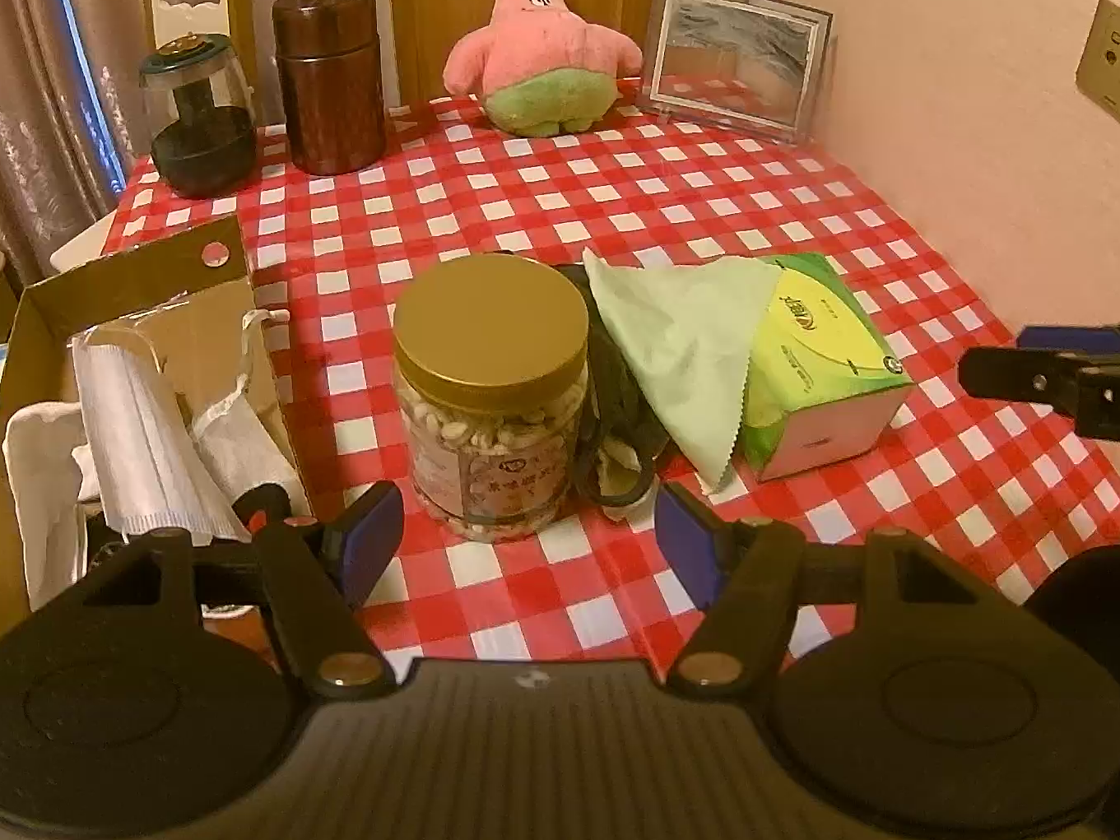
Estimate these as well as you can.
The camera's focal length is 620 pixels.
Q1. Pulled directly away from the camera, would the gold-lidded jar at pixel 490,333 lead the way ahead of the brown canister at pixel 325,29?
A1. No

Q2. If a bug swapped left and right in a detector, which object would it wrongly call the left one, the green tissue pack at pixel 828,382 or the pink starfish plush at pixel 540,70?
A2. The green tissue pack

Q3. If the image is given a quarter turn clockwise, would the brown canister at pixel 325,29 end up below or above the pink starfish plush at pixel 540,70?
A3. Above

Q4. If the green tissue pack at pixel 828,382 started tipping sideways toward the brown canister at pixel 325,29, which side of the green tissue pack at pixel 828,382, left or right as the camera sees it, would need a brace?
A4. Left

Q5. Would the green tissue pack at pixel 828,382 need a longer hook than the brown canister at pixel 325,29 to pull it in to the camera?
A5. No

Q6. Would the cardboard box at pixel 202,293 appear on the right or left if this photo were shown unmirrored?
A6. Left

